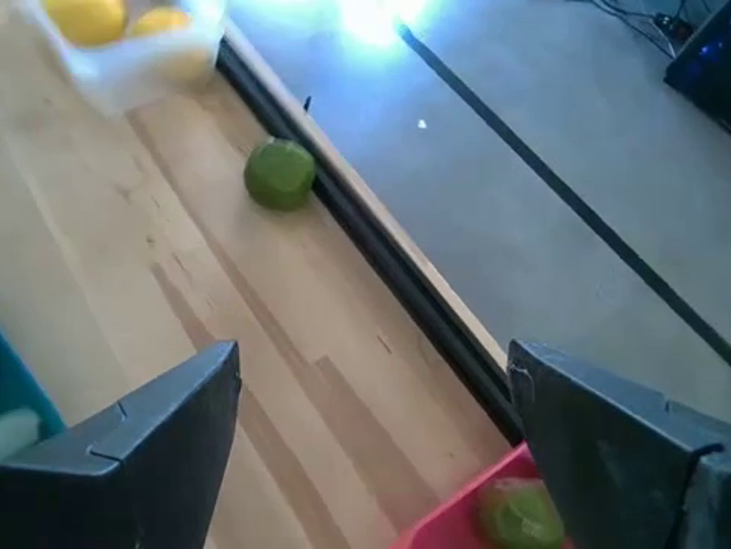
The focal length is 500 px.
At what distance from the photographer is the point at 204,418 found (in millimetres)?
80

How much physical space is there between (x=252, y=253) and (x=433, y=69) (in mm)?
1848

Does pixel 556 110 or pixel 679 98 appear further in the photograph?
pixel 679 98

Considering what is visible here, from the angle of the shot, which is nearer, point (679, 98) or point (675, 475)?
point (675, 475)

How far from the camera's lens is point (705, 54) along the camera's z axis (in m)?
2.236

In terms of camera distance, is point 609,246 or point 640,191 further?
point 640,191

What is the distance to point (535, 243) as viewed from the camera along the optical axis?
5.368ft

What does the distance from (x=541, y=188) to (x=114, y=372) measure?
1714mm

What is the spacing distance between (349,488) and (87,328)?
189 millimetres

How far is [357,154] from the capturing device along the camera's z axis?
1647 millimetres

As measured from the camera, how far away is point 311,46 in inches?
74.03

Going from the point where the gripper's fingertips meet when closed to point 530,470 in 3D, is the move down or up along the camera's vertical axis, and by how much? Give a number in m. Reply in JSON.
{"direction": "down", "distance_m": 0.091}

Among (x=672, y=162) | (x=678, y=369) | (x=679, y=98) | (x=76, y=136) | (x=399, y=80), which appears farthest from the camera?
(x=679, y=98)

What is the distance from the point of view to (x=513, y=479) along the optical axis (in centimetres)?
27.9

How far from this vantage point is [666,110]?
2230 mm

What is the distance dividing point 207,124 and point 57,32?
0.395 ft

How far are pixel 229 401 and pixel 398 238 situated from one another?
28.9cm

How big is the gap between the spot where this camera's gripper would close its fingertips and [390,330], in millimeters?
242

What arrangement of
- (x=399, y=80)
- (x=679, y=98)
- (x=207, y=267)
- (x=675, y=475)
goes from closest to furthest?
(x=675, y=475), (x=207, y=267), (x=399, y=80), (x=679, y=98)

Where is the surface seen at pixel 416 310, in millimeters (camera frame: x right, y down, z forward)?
(36, 26, 356)

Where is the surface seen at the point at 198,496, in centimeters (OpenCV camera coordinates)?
(-2.7, 3.6, 7.8)

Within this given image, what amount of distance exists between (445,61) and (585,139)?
0.636 metres

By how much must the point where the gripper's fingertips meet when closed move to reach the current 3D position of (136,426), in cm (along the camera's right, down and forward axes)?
(-3.5, 0.2, -4.6)

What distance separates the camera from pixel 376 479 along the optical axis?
0.298 metres

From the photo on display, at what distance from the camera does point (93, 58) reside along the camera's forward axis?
332 mm

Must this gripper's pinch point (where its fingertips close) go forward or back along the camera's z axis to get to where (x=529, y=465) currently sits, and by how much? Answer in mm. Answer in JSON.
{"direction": "forward", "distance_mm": 168}

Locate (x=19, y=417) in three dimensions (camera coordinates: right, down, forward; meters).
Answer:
(-0.185, 0.076, 0.251)
